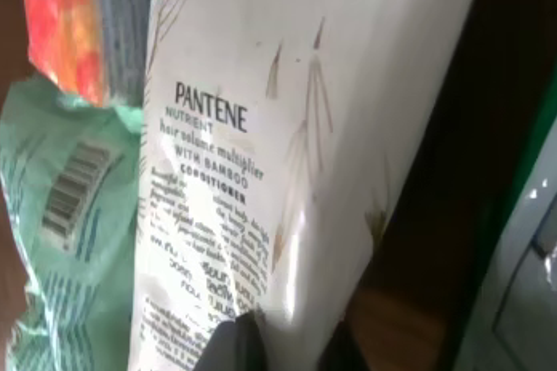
To get the pale green packet at (66, 141) to the horizontal middle of the wrist-camera image, which way does it need to be moved sideways?
right
Say right or left: which way should the barcode at (80, 175) move to be centred horizontally in this photo?
right
